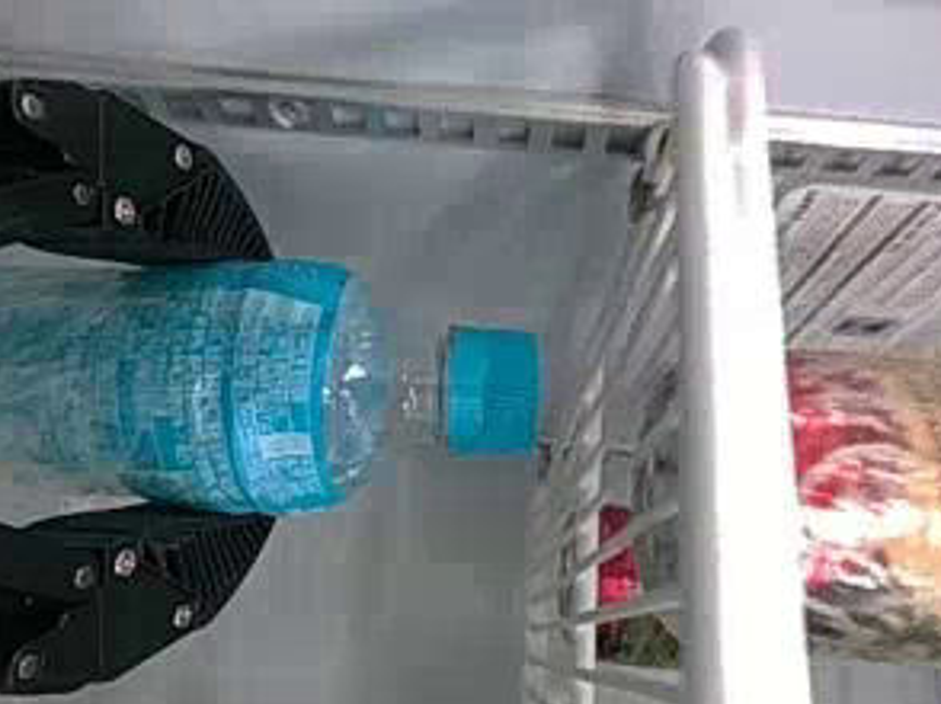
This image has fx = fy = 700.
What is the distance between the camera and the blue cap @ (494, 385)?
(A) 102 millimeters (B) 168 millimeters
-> (B)
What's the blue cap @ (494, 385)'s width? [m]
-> 0.022 meters.
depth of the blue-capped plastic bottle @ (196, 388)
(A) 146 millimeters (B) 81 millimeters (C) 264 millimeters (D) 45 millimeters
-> (A)
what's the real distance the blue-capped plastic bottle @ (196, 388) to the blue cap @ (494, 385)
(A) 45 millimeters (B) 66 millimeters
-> (B)
